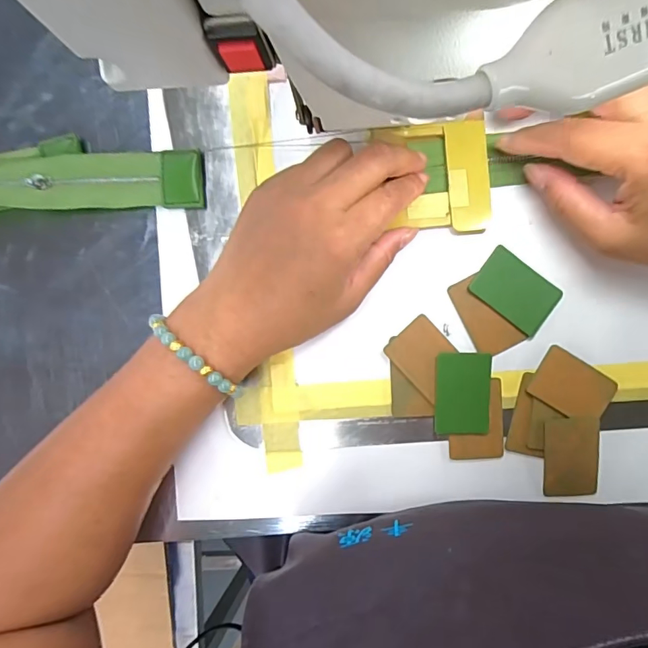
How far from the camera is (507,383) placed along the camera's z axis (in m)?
0.28

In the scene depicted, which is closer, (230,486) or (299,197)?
(299,197)

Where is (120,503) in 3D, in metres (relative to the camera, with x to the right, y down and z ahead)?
(-0.110, 0.100, 0.262)

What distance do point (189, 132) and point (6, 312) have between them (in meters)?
0.16

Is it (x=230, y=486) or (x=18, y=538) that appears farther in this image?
(x=230, y=486)

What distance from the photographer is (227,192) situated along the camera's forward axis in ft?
1.00

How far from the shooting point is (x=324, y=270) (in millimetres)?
241

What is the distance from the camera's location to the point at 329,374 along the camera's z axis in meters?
0.30

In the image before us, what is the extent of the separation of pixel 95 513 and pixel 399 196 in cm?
23.7

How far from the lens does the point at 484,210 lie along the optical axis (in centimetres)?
28.1

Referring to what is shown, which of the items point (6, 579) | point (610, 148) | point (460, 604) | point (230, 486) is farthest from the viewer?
point (230, 486)

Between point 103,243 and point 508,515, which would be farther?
point 103,243

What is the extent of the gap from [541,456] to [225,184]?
264 mm

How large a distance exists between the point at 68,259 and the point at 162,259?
59 millimetres

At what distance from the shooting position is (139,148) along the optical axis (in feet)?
1.03

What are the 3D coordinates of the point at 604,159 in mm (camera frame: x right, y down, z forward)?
(138, -79, 217)

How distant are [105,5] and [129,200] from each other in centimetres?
18.0

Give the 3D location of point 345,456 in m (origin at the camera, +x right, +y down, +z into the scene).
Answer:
(0.016, 0.087, 0.294)

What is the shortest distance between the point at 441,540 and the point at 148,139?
29.2 cm

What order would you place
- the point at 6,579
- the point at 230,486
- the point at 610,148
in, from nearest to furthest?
the point at 610,148
the point at 6,579
the point at 230,486

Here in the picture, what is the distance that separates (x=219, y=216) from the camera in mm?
306

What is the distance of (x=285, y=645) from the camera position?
181 millimetres

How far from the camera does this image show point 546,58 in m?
0.12
